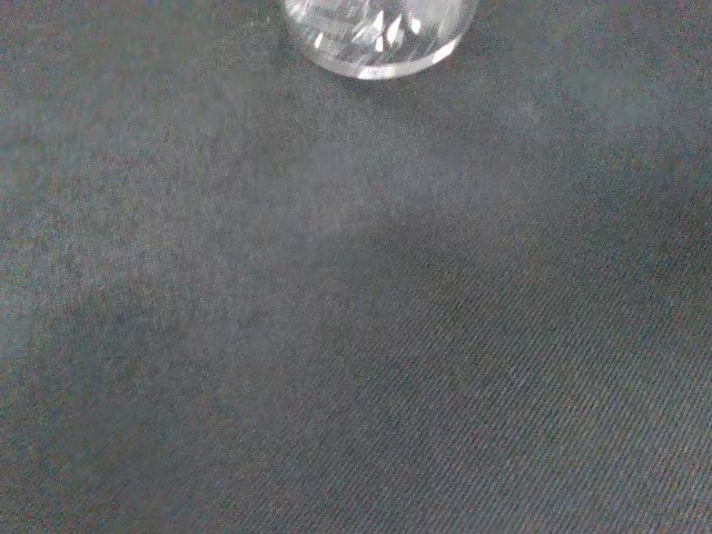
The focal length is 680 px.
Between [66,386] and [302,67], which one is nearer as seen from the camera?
[66,386]

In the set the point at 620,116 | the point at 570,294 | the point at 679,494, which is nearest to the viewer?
the point at 679,494

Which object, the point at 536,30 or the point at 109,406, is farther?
the point at 536,30

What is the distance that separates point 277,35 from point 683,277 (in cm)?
11.2

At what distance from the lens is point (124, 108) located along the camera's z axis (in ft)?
0.539

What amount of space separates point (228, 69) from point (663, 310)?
11.4 cm

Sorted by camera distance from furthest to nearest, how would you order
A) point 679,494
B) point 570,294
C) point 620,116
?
point 620,116 → point 570,294 → point 679,494

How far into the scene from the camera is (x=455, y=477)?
0.114m

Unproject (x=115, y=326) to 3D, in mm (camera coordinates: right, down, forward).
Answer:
(-47, 11, 133)

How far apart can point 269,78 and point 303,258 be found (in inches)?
2.11

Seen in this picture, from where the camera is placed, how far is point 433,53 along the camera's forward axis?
0.164 m

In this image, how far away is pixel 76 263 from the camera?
141 mm

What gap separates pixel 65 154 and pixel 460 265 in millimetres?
94

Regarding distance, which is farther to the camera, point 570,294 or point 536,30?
point 536,30

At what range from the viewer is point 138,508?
0.115 m

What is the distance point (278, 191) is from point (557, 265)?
6.1 cm

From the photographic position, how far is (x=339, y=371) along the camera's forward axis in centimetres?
12.6

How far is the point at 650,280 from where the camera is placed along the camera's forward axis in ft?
0.432

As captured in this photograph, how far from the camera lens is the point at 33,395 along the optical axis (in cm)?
12.6

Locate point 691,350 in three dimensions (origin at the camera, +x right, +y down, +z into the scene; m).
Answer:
(0.060, 0.015, 0.124)

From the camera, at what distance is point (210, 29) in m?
0.178

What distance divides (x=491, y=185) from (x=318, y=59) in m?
0.055

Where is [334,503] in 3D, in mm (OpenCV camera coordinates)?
(-4, 39, 113)
